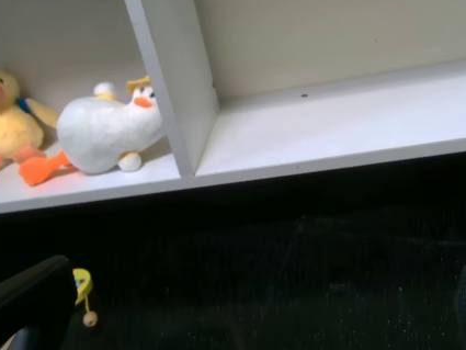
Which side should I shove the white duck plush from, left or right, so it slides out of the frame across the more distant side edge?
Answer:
Left.
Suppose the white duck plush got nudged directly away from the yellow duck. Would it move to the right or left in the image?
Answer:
Right.
